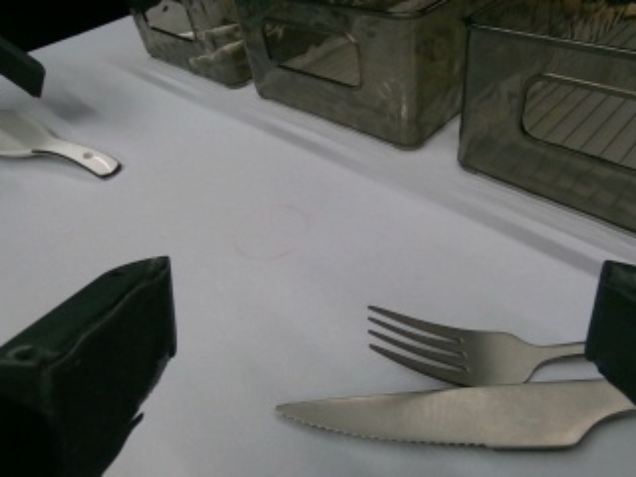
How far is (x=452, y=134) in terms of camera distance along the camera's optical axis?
256 millimetres

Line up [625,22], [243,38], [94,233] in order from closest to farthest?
1. [94,233]
2. [243,38]
3. [625,22]

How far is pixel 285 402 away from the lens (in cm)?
16.0

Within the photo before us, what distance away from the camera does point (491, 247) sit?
191 mm

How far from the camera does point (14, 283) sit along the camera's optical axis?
0.231 m

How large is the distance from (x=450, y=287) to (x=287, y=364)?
0.075m

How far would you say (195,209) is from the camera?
0.247 m

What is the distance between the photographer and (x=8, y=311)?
21.7 centimetres

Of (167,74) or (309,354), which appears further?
(167,74)

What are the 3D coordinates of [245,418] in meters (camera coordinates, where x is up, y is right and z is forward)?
(-0.065, -0.026, 0.157)

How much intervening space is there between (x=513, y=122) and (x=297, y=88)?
0.492ft

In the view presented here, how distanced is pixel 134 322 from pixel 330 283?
0.128 metres

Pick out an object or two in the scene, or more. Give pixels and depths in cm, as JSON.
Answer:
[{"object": "steel knife", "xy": [456, 412], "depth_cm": 14.4}]

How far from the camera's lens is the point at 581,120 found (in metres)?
0.246

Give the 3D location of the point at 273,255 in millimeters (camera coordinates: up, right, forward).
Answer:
(-8, -22, 212)

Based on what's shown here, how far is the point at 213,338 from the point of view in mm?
184

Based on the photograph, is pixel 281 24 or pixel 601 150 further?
pixel 281 24

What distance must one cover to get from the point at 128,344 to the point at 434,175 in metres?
0.195
